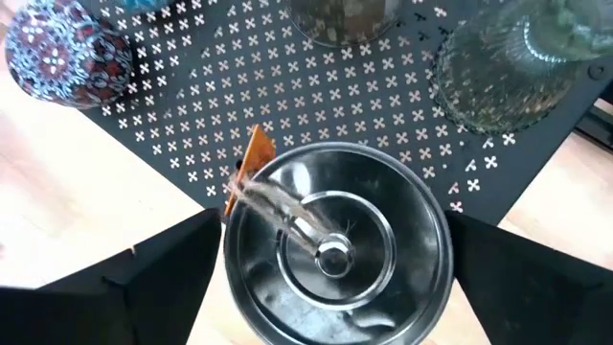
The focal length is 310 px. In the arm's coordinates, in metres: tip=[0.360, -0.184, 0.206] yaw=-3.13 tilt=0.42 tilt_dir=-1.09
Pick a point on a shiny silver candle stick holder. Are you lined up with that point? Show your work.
Shiny silver candle stick holder: pixel (336, 254)
Spot straight below the gripper: (335, 225)
Error right in the picture: about 0.002 m
Error up in the picture: about -0.007 m
Picture right, in the arm's axes = (cos(yaw), sin(yaw)) = (cos(-3.13), sin(-3.13)) = (-1.000, -0.012)
Picture up, in the arm's axes = (-sin(yaw), cos(yaw)) = (0.012, -1.000)
Move = error right * picture right + error up * picture up = 0.002 * (-1.000, -0.012) + (-0.007) * (0.012, -1.000) = (-0.002, 0.007) m
New position = tip + move = (0.360, -0.184) + (-0.002, 0.007) = (0.358, -0.177) m
Distance to move = sqrt((-0.002)^2 + 0.007^2) = 0.007 m
Lined up (within 0.02 m)? 0.007 < 0.02, so yes
